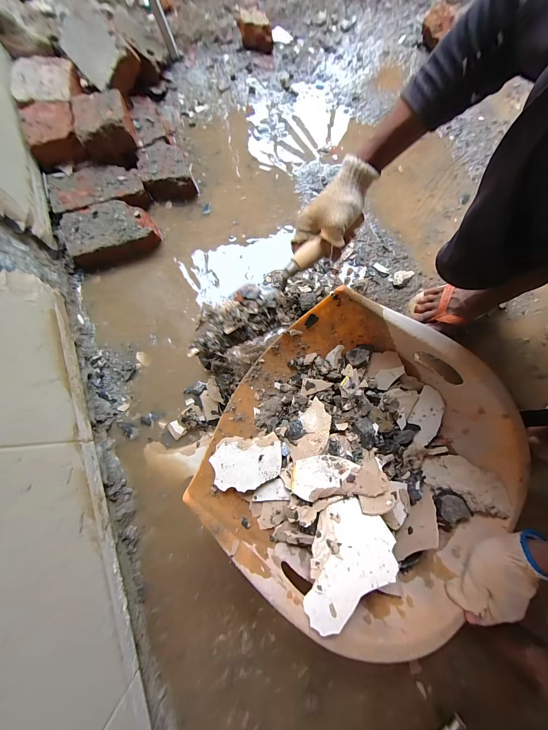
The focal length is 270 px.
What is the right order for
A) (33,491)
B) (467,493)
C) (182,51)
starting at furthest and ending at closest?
1. (182,51)
2. (467,493)
3. (33,491)

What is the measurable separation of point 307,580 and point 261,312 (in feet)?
1.210

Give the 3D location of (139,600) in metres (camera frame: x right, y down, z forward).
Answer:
(-0.219, 0.384, 0.438)

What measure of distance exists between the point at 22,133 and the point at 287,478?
0.825m

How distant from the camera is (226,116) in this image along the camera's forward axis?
671 millimetres

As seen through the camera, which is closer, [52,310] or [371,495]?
[371,495]

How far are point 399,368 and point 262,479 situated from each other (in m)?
0.256

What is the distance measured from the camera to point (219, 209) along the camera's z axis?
623 mm

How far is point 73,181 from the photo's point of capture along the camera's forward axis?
1.891 feet

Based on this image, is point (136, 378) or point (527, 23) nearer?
point (527, 23)

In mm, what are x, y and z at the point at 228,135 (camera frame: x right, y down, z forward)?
(-111, -554, 650)

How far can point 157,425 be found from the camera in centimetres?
51.2

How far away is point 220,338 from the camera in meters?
0.402

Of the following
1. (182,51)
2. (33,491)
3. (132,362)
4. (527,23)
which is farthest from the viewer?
(182,51)

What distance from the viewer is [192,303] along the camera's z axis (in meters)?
0.575

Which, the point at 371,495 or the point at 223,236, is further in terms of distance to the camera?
the point at 223,236

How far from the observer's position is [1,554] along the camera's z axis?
26.8 cm

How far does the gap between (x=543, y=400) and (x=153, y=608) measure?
0.780 m

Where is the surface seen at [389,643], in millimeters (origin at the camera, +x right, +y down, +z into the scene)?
(138, 331, 319)

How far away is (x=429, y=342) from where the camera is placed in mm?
355

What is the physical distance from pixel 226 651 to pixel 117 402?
456 millimetres

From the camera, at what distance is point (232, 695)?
1.363 ft

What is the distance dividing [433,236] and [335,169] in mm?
271
